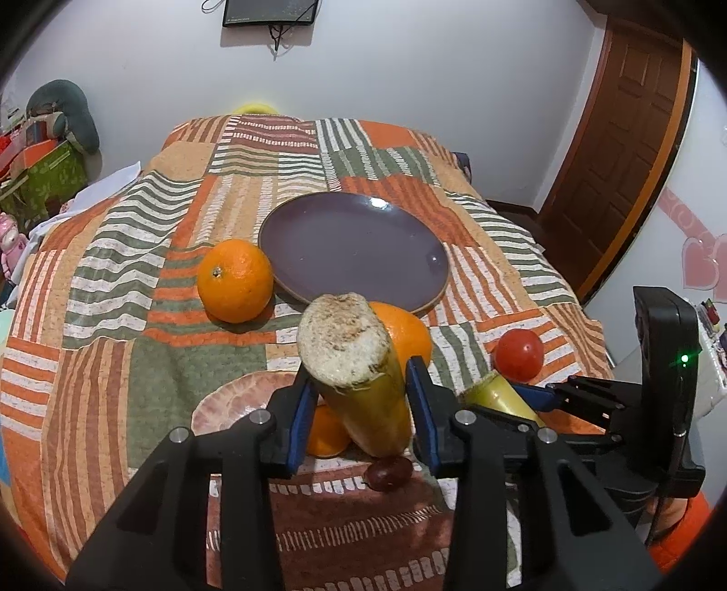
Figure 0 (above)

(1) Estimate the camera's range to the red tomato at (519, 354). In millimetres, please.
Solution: Approx. 205 mm.
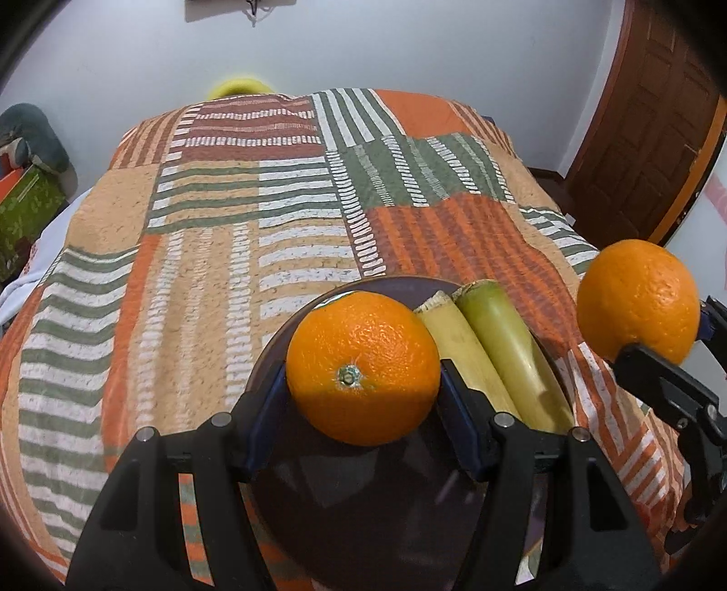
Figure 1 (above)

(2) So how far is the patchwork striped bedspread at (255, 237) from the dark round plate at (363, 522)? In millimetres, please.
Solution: Approx. 218 mm.
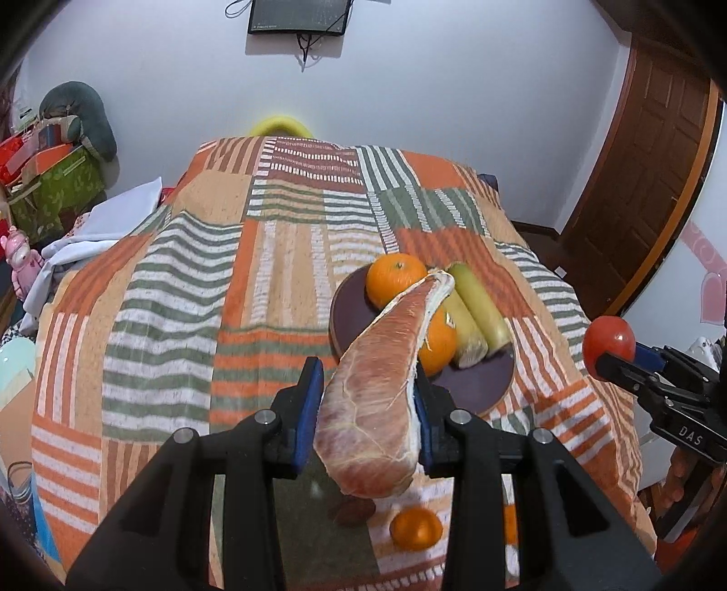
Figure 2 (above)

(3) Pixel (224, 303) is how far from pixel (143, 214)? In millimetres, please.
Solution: Approx. 506 mm.
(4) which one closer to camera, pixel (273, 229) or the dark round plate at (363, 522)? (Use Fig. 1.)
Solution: The dark round plate at (363, 522).
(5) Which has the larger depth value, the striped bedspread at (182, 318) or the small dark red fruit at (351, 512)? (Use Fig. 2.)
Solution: The striped bedspread.
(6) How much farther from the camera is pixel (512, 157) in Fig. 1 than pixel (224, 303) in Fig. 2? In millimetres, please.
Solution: 129 mm.
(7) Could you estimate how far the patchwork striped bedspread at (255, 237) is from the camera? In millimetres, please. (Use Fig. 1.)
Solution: Approx. 219 mm.
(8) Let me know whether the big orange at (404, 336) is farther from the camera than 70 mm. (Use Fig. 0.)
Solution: Yes.
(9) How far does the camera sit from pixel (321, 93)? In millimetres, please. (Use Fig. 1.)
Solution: Approx. 373 mm.
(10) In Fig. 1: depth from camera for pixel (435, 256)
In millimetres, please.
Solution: Approx. 221 mm.
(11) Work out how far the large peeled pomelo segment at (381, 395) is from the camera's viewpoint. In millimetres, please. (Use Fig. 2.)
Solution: Approx. 92 mm.
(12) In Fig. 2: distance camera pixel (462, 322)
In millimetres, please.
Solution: Approx. 252 mm.
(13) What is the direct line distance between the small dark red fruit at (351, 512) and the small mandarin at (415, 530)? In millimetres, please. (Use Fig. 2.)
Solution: Approx. 45 mm.
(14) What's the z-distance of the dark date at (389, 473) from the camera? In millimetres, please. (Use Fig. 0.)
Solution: Approx. 132 mm.
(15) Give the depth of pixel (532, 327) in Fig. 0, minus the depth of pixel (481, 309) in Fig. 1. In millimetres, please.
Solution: 123 mm.
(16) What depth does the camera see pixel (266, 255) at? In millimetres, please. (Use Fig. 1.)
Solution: Approx. 208 mm.
